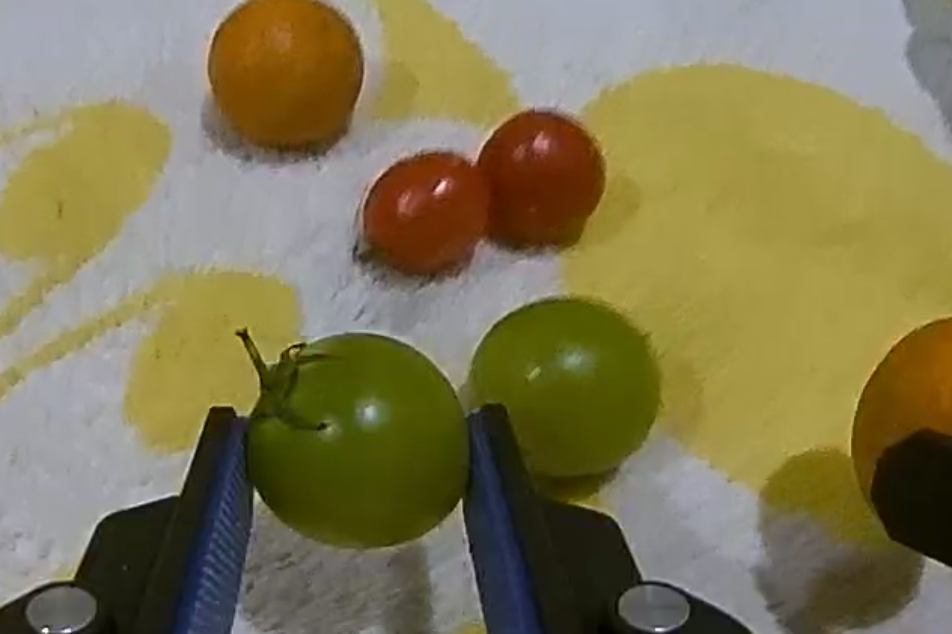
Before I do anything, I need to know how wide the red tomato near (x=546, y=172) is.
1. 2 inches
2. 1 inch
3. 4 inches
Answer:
2. 1 inch
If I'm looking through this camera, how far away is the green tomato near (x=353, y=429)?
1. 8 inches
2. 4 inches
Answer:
2. 4 inches
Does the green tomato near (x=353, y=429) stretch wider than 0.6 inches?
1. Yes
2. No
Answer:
1. Yes
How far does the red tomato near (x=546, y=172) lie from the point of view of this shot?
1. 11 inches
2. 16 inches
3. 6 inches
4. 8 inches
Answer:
4. 8 inches
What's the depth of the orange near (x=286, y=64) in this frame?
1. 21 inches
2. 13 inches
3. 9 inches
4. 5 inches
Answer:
3. 9 inches
